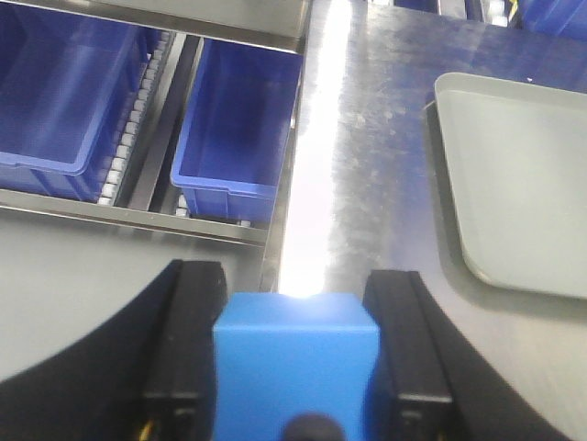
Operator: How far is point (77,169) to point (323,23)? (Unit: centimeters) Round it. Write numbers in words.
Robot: forty-nine centimetres
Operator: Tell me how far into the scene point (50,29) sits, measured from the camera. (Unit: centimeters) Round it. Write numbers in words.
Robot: one hundred seven centimetres
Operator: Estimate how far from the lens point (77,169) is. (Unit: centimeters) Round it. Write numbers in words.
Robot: seventy-five centimetres
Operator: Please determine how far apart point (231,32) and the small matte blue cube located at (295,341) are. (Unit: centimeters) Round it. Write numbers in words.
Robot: fifty centimetres
